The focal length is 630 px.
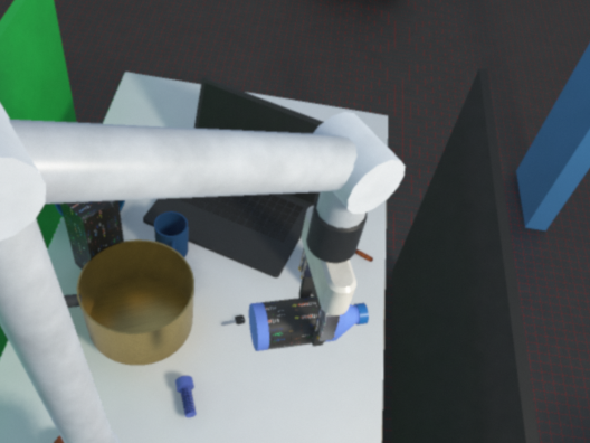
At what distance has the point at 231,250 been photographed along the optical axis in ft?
4.237

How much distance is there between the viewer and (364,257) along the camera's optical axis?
1.330 meters

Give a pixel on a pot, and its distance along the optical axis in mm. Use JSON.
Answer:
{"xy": [132, 301], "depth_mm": 1190}

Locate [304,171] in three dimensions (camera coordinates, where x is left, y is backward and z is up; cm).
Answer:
(-0.8, -55.6, 4.3)

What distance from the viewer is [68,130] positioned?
0.413 m

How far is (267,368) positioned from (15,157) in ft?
2.775

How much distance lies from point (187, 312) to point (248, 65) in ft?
6.192

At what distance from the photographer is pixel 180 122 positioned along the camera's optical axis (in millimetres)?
1538

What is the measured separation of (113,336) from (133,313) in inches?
5.58

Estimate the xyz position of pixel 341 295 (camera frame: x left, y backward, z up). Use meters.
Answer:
(-0.052, -0.706, -0.084)

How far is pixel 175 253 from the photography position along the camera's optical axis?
3.751 ft

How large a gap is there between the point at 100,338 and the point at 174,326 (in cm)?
13.1

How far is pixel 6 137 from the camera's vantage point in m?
0.369

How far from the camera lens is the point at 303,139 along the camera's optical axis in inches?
22.30

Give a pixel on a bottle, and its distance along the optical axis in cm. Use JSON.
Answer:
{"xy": [295, 322], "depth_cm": 83.0}

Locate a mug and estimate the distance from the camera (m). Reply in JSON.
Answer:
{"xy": [172, 227], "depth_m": 1.280}

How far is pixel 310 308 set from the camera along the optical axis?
2.762 feet
